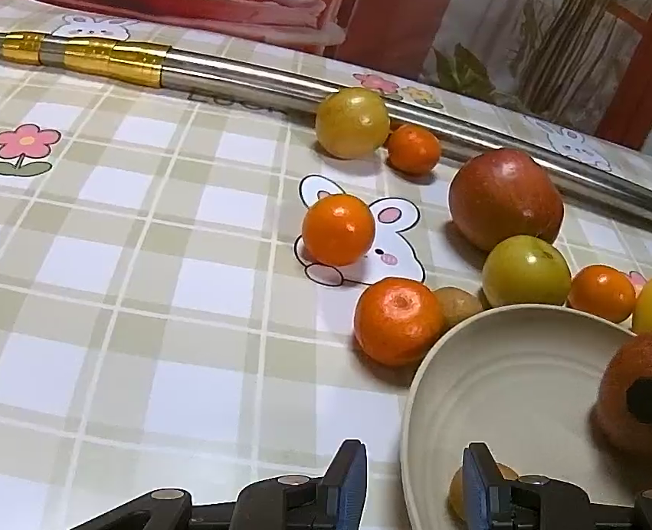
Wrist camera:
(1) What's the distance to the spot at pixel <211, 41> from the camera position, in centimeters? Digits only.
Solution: 48.2
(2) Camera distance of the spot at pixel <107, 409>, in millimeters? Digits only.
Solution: 202
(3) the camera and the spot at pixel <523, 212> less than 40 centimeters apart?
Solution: yes
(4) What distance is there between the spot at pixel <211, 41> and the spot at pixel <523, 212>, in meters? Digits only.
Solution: 0.326
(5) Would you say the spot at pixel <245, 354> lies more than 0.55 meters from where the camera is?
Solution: no
